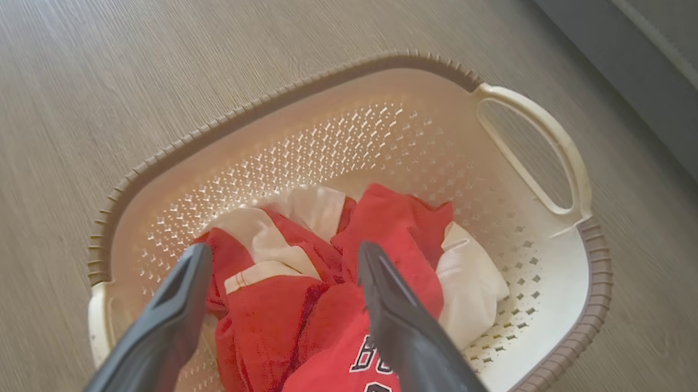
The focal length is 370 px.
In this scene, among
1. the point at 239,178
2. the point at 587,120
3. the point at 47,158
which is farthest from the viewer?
the point at 587,120

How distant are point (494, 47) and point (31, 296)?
0.604m

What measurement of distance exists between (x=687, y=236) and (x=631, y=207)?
0.075m

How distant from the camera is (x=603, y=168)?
18.74 inches

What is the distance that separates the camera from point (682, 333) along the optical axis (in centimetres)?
42.1

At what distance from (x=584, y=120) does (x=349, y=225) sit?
362 millimetres

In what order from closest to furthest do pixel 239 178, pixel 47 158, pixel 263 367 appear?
1. pixel 263 367
2. pixel 239 178
3. pixel 47 158

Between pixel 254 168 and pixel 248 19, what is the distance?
0.266 metres

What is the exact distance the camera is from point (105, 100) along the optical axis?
0.385 m

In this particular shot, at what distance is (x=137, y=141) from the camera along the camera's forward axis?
1.236 ft

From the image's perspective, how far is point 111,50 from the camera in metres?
0.407

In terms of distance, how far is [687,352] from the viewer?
1.361 feet

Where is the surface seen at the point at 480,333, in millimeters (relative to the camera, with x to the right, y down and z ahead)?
(96, 103, 285)

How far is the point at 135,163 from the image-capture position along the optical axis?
0.368 meters

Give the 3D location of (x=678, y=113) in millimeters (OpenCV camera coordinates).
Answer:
(338, -84, 419)

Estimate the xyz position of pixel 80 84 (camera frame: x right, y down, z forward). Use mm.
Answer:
(-311, -131, 385)

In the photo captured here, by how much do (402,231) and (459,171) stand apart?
0.095 m

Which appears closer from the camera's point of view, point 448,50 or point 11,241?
point 11,241

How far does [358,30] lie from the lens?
48.1 centimetres

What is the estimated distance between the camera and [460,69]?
0.905 feet

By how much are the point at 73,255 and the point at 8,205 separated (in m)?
0.093

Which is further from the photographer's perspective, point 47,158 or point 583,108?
point 583,108

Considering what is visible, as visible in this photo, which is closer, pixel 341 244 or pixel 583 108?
pixel 341 244
